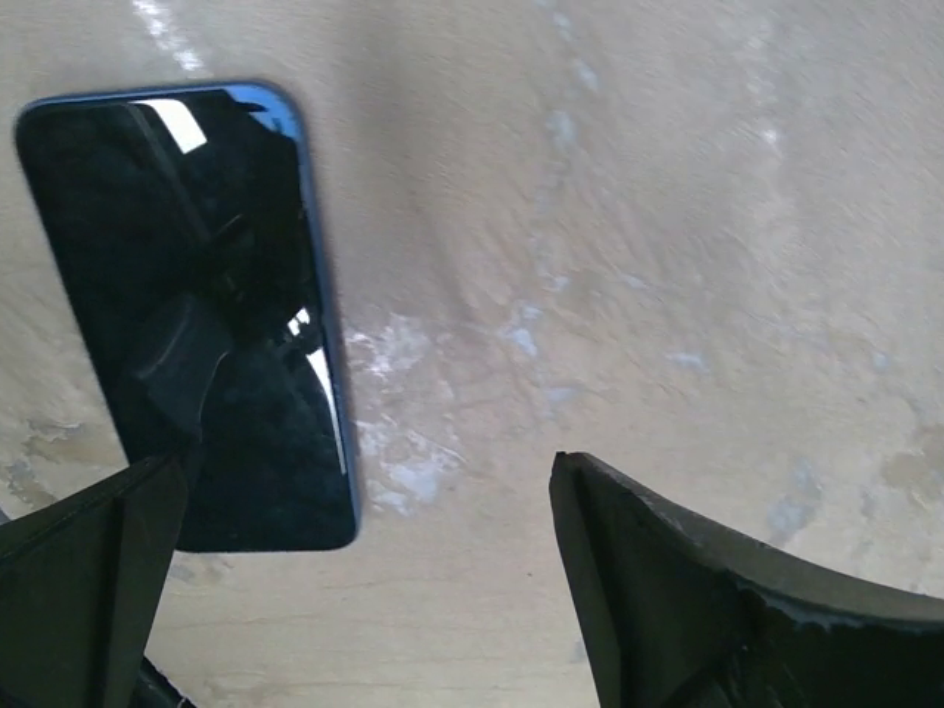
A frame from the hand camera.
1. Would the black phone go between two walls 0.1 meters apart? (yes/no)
yes
